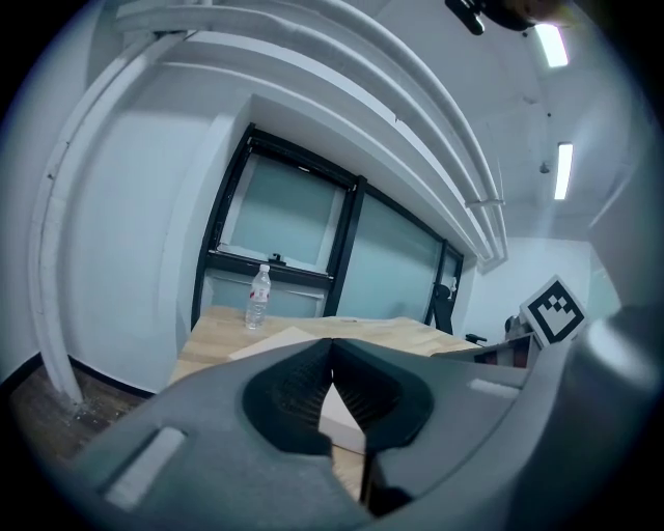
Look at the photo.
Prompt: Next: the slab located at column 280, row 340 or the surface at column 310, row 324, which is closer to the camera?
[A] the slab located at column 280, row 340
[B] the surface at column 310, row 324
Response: A

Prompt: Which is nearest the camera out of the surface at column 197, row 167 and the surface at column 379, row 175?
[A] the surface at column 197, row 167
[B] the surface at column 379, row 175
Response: A

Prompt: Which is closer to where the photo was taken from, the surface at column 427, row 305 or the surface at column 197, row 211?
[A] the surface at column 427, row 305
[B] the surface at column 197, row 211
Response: B

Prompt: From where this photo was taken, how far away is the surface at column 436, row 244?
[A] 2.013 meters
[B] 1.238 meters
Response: A

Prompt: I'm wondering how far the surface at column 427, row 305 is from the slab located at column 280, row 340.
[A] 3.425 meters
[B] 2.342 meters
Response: B

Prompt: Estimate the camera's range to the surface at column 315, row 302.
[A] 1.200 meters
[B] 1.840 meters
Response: A

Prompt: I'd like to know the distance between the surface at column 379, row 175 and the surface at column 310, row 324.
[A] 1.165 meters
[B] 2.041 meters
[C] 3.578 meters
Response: A

